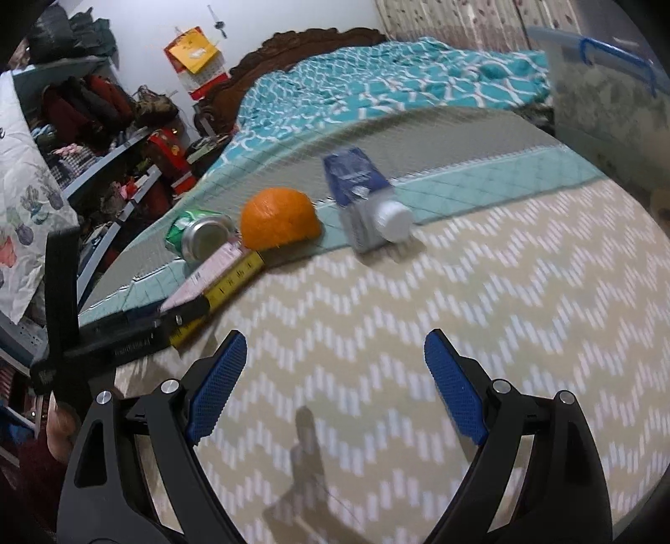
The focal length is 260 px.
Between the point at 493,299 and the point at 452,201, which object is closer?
the point at 493,299

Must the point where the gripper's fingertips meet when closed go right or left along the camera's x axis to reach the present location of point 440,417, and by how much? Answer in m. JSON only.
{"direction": "right", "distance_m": 0.053}

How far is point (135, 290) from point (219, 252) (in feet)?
0.78

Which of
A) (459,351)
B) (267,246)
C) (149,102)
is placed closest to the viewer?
(459,351)

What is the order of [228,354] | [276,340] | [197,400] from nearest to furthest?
1. [197,400]
2. [228,354]
3. [276,340]

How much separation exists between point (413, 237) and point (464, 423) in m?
0.16

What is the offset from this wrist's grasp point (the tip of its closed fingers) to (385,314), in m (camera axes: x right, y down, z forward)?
(0.032, -0.007, 0.035)

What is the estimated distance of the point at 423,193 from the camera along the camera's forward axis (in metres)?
0.24

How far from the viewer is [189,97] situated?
1585mm

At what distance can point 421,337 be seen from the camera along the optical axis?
0.14 m

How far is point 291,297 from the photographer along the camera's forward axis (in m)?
0.20

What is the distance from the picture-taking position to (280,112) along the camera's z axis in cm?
108.2

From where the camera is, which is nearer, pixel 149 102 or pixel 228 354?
pixel 228 354

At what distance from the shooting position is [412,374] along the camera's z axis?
0.13 meters

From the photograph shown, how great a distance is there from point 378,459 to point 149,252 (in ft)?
1.76

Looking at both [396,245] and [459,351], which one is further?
[396,245]

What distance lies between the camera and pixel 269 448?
4.94 inches

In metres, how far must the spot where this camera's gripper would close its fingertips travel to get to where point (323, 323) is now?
0.05

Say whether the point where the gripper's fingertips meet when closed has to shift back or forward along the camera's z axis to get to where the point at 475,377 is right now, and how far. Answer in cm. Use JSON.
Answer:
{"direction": "back", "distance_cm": 5.6}

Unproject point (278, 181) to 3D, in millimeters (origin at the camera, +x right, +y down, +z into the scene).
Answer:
(-93, -144, 403)

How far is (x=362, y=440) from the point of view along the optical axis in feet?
0.38

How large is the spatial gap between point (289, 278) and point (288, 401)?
0.349 feet

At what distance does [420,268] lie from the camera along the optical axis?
17.8cm

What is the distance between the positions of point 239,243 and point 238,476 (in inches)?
8.16

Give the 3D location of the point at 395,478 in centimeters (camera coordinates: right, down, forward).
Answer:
(3.1, 10.5, 9.5)

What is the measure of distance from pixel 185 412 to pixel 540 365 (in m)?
0.17

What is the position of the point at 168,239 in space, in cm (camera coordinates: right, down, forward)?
(-19.7, -3.4, 26.0)
